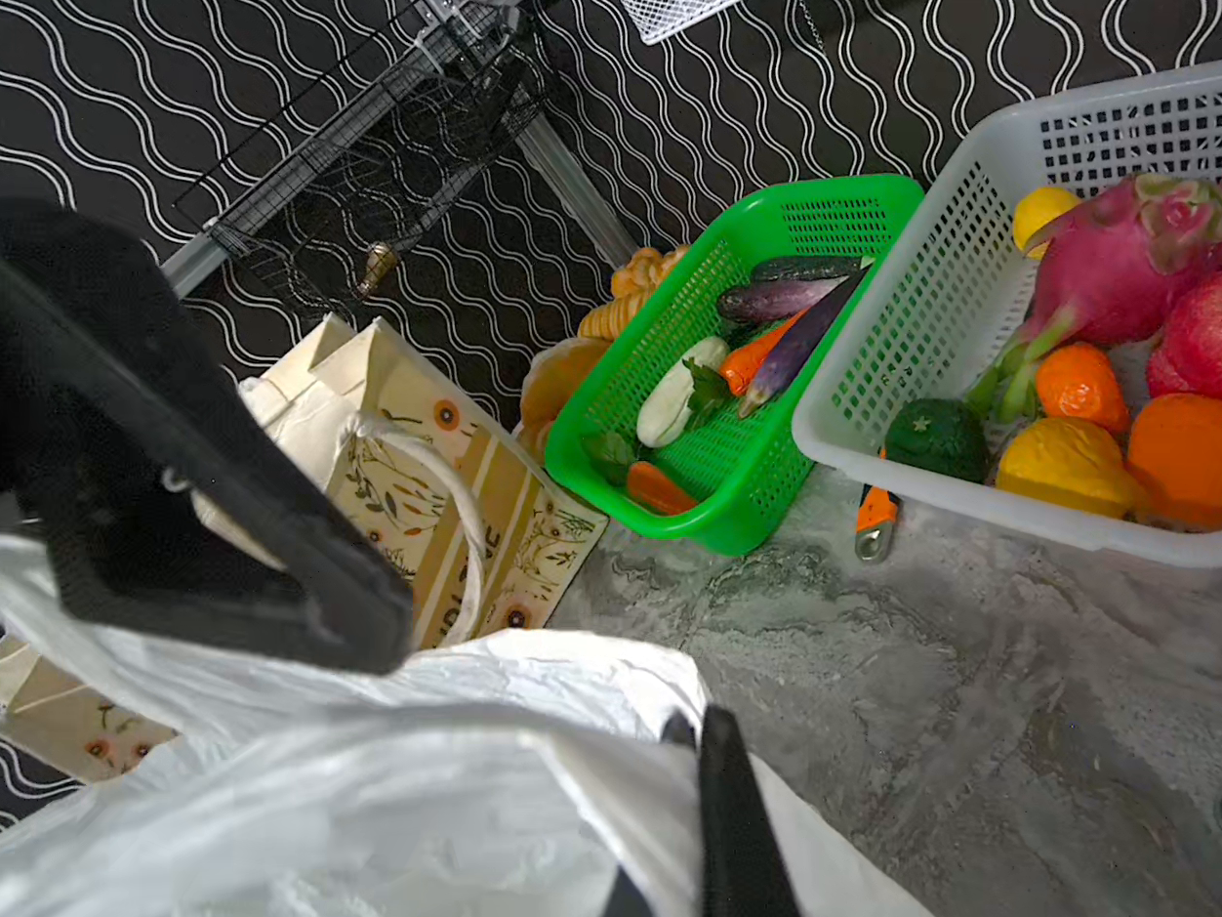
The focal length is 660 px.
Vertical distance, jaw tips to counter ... 32 cm
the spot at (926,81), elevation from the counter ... 14 cm
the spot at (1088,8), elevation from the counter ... 16 cm
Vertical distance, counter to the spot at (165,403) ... 39 cm
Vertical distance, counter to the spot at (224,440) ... 38 cm
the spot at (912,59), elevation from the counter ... 16 cm
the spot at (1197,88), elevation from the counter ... 9 cm
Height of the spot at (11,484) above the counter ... 39 cm
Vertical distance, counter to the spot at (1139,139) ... 7 cm
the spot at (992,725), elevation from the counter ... 0 cm
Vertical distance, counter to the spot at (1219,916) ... 0 cm
